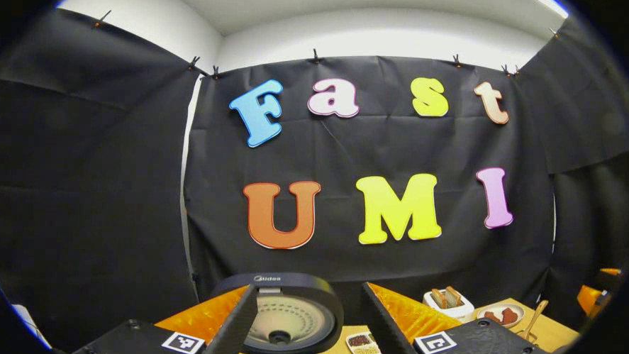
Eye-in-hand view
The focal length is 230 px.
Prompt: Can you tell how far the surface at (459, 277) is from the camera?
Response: It's about 0.656 m away.

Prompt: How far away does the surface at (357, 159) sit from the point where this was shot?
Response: Depth: 0.860 m.

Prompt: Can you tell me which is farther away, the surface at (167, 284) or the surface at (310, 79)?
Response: The surface at (310, 79), it's more distant.

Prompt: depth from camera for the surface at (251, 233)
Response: 0.861 m or so.

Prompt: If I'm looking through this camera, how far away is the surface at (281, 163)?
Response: Estimated at 0.907 m.

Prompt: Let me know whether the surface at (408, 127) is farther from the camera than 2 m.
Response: No.

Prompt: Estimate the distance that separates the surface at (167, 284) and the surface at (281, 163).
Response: Just about 0.791 m.

